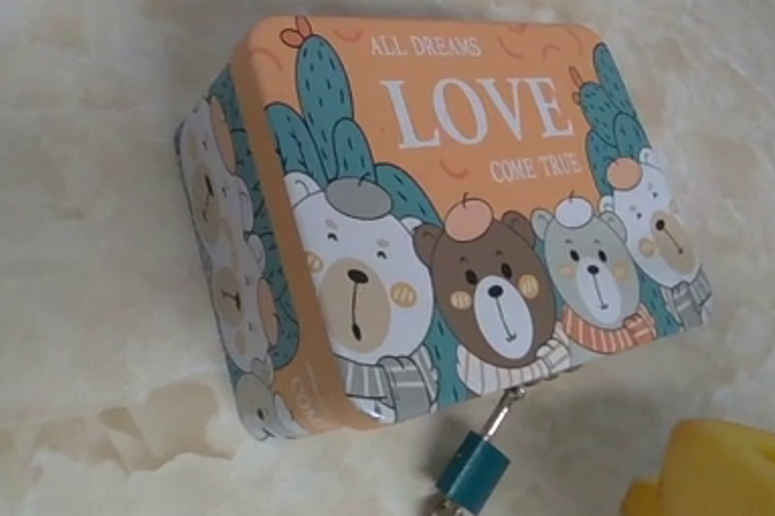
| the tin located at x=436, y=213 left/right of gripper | Right |
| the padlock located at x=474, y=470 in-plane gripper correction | 6 cm right, then 15 cm down |
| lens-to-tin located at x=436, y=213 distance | 25 cm |
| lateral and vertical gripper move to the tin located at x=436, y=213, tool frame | 4 cm right, then 5 cm down |
